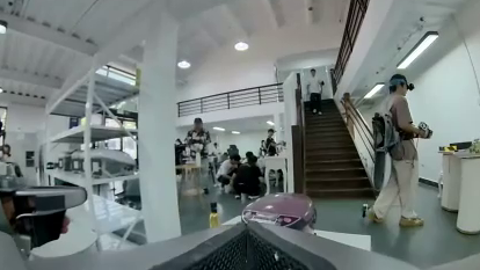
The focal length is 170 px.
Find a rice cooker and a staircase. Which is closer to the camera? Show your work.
Rice cooker: pixel (278, 212), depth ≈ 57.8 cm
Staircase: pixel (333, 150), depth ≈ 377.8 cm
Compare the depths: 57.8 < 377.8
Closer: rice cooker
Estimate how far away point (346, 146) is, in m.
3.758
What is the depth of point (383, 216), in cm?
166.9
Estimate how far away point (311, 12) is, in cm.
561.6
